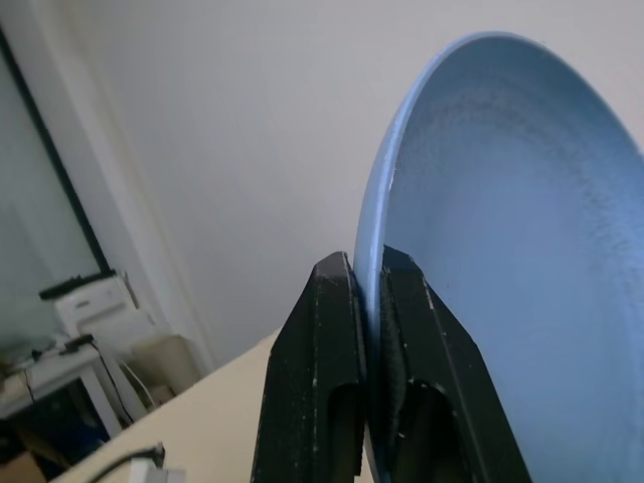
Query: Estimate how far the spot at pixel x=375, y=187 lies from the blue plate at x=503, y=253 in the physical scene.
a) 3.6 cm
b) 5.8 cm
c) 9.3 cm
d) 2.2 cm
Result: c) 9.3 cm
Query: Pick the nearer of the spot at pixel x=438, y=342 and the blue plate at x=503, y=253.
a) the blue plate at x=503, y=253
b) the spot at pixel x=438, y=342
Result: b) the spot at pixel x=438, y=342
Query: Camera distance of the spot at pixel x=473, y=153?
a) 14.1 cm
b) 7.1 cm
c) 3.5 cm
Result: a) 14.1 cm
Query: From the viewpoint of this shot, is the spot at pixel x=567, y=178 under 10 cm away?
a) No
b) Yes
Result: a) No
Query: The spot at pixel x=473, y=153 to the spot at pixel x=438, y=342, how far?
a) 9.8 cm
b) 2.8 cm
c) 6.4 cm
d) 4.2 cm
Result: a) 9.8 cm
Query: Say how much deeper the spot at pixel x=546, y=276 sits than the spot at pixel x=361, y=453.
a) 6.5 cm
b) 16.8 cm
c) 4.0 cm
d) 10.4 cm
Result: d) 10.4 cm
